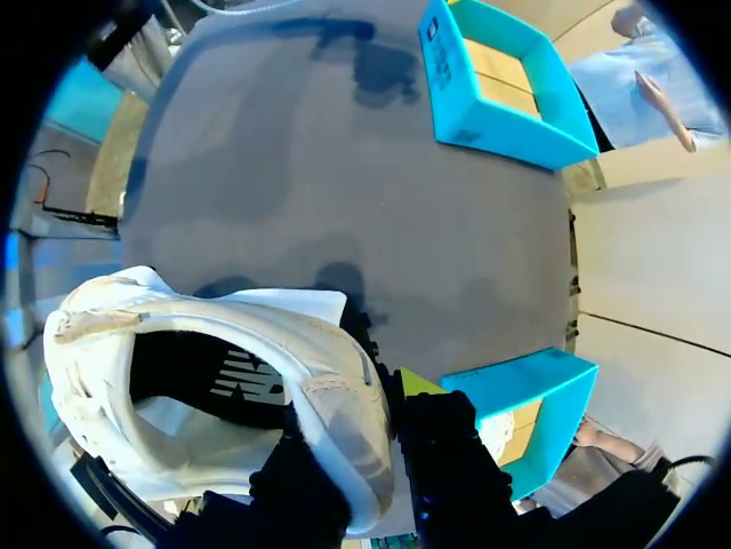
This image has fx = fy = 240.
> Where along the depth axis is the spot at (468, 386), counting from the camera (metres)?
About 0.349 m.
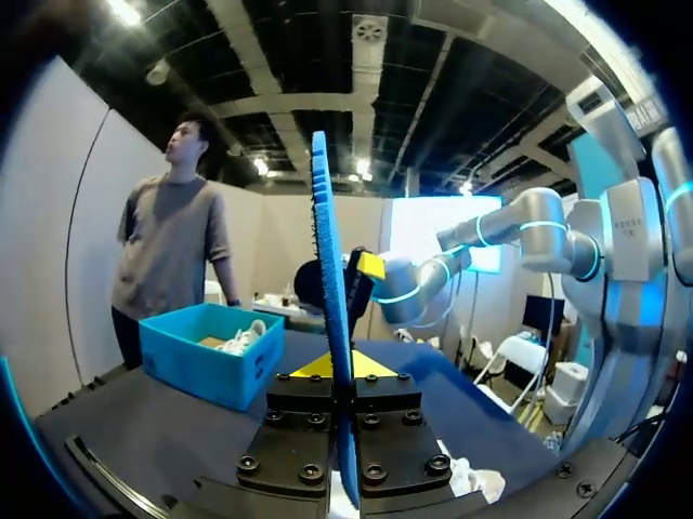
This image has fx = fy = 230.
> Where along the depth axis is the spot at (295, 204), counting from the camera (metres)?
About 2.562 m.
